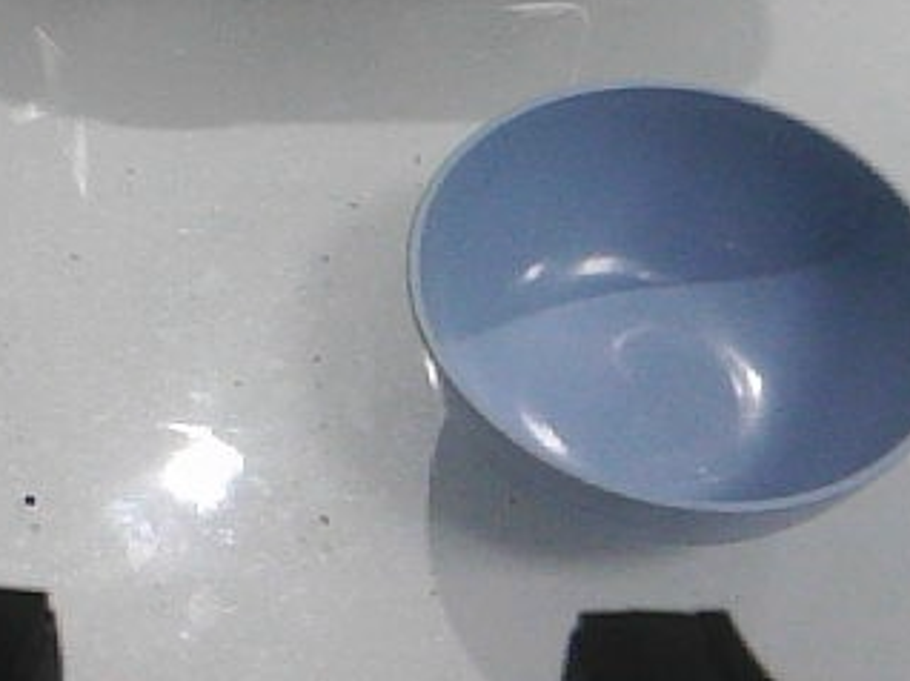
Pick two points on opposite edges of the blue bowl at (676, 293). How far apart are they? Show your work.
Actual size ≈ 13.3 cm
Edge pixels: (464, 147), (902, 455)
Apparent size = √((902 − 464)² + (455 − 147)²) = 535 px
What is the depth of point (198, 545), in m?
0.364
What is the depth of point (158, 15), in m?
0.481
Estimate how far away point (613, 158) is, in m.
0.395
